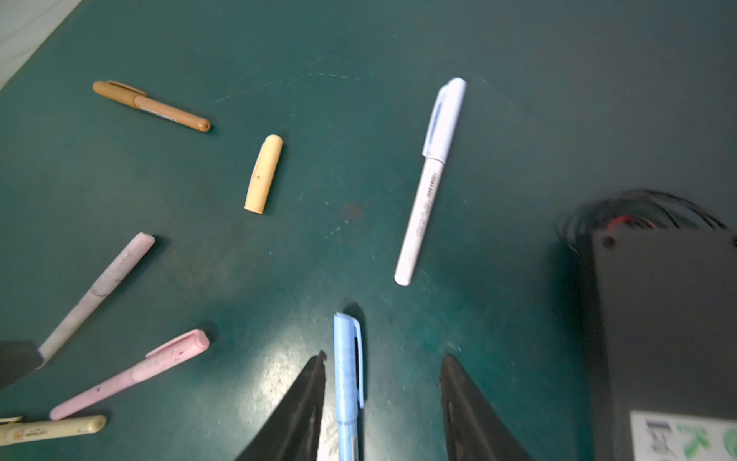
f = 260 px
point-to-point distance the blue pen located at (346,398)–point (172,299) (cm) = 16
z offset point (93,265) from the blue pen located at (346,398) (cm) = 7
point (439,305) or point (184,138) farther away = point (184,138)
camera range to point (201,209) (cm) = 22
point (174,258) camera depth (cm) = 21
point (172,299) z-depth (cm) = 20
